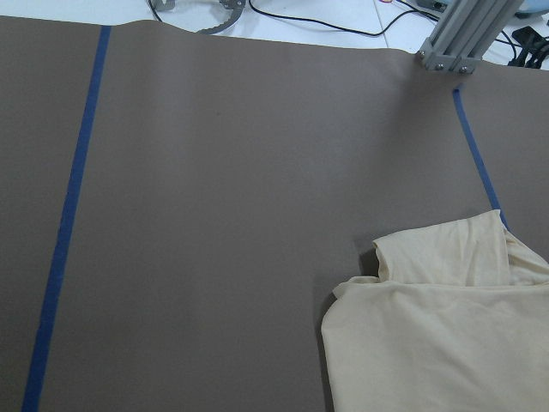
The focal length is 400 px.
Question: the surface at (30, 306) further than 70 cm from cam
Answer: no

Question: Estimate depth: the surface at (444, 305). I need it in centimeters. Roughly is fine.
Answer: Around 32 cm.

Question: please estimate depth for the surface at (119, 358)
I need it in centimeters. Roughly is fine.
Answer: That's 27 cm.

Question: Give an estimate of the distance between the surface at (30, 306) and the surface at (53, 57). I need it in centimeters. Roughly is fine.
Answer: My estimate is 25 cm.

